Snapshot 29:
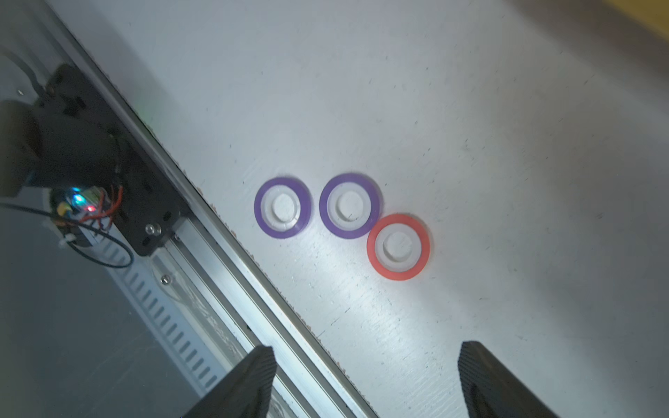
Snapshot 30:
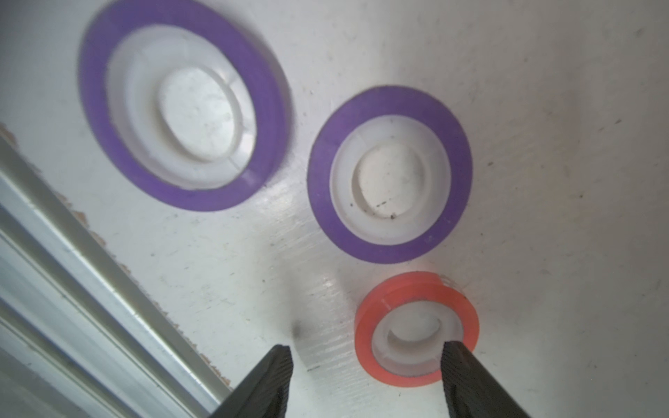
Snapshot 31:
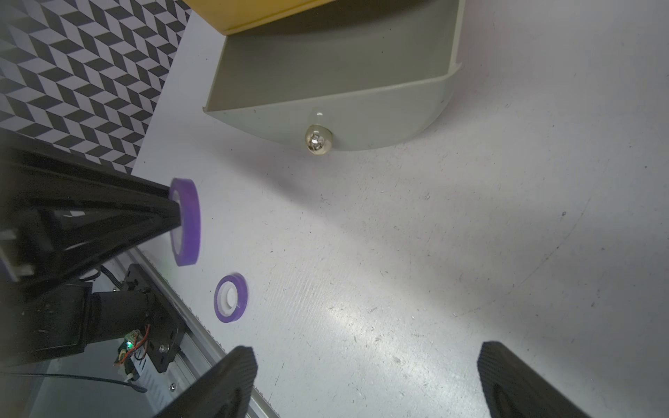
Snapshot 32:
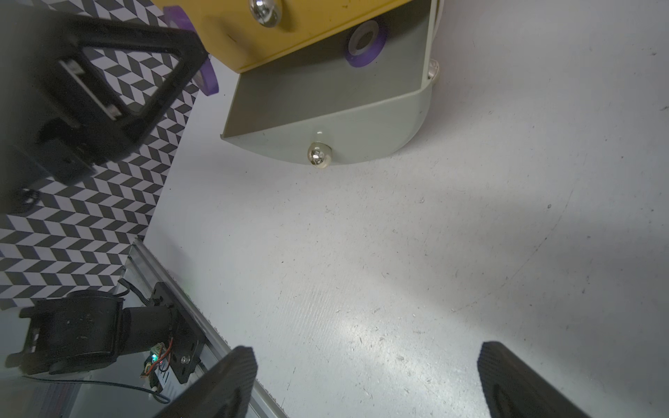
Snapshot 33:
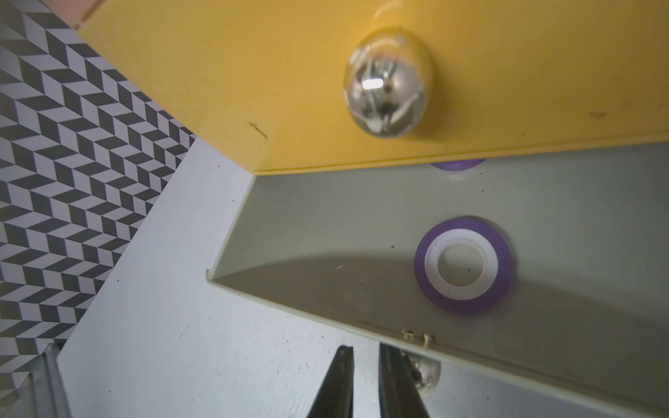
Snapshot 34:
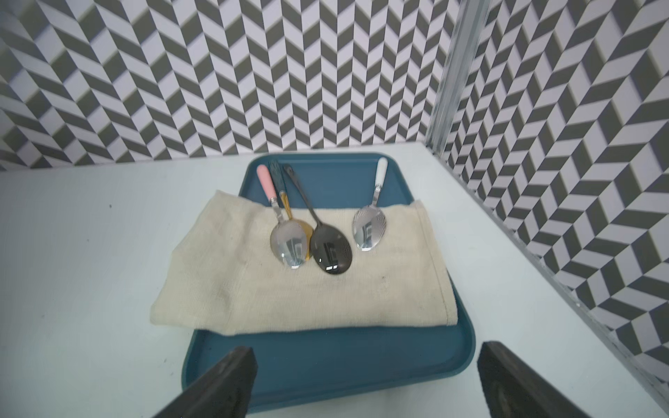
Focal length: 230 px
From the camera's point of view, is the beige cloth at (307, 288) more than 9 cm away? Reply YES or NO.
YES

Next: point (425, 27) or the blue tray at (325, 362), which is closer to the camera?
the blue tray at (325, 362)

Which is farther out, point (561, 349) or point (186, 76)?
point (186, 76)

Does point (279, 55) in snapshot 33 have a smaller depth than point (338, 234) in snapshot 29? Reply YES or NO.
YES

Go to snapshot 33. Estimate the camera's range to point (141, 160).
43.9 cm

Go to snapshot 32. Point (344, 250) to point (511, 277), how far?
14.1 cm

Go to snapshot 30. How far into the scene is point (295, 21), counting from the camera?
6.5 cm

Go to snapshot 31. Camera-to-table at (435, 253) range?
18.9 cm

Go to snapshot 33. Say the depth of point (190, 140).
49.5 cm

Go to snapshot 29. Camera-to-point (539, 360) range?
19.4 cm

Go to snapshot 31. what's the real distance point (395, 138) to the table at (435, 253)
9.2 cm

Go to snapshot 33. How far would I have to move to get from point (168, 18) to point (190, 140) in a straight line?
52.0 cm

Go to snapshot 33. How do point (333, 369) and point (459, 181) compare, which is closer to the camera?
point (333, 369)

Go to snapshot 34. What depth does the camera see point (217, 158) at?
41.0 cm

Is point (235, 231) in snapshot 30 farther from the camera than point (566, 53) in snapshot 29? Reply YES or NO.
NO

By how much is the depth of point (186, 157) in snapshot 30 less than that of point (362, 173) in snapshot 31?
15.4 cm

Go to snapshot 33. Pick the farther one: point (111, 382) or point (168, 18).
point (111, 382)

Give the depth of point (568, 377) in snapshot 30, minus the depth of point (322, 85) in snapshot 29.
-8.4 cm

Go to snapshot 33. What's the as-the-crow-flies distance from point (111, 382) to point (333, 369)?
36.1 cm

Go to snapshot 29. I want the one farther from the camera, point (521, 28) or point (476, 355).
point (521, 28)

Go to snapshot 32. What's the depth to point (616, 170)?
15.2 cm

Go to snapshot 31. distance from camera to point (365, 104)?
14.5 cm

